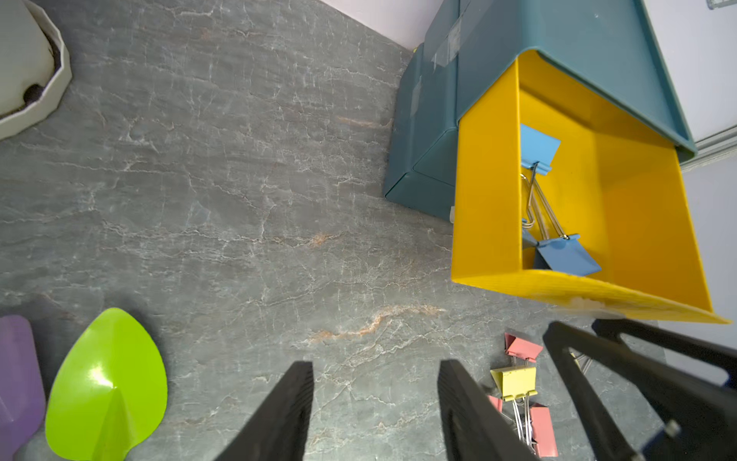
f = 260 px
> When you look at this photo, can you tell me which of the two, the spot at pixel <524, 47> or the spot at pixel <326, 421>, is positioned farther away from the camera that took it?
spot at pixel <326, 421>
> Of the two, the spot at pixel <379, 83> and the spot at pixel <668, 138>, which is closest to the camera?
spot at pixel <668, 138>
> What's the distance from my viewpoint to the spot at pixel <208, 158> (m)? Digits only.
0.286
